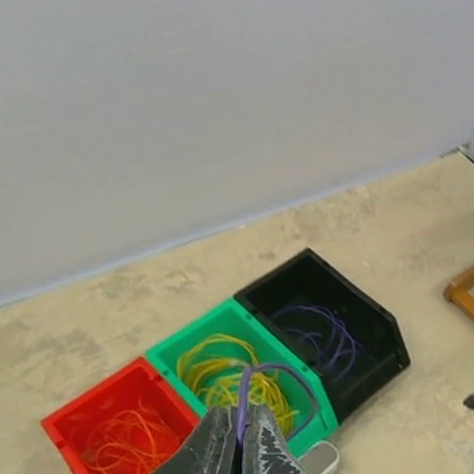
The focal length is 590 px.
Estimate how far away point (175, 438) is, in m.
0.62
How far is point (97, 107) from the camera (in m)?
0.62
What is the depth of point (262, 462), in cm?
10.1
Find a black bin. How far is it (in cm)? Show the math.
Position in the image: (338, 330)
Endpoints: (279, 266), (381, 386)
Size in the image = √((381 − 279)² + (386 − 266)²) = 157 px
Physical size ≈ 18.3 cm
Depth = focal length × physical size / size in the image = 590 × 18.3 / 157 = 68.8 cm
